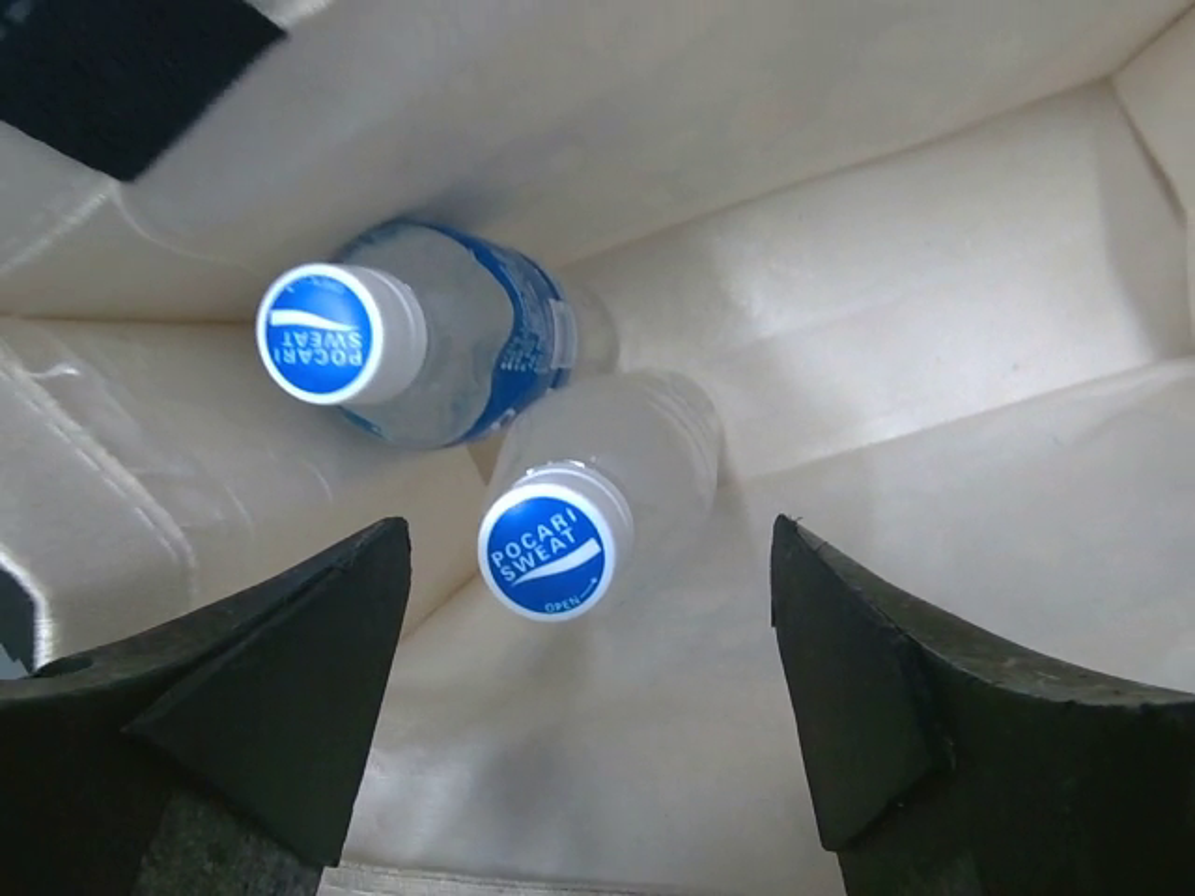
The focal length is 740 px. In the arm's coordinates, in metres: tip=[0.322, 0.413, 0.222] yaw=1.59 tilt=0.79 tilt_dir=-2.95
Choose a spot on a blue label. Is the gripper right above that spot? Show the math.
Blue label: pixel (546, 549)
Going straight down, the gripper lands at: (585, 534)
Offset right in the image ~ -0.007 m
Offset up in the image ~ -0.003 m
Image right, in the arm's axes = (cos(yaw), sin(yaw)) = (cos(1.59), sin(1.59)) = (-0.019, 1.000)
Image up, in the arm's axes = (-sin(yaw), cos(yaw)) = (-1.000, -0.019)
Move = offset right * image right + offset up * image up = -0.007 * (-0.019, 1.000) + (-0.003) * (-1.000, -0.019) = (0.003, -0.007) m
Target = tip + move = (0.322, 0.413) + (0.003, -0.007) = (0.325, 0.406) m
Distance to move = sqrt(0.003**2 + (-0.007)**2) = 0.008 m
Lined up (within 0.02 m)? 0.008 < 0.02, so yes
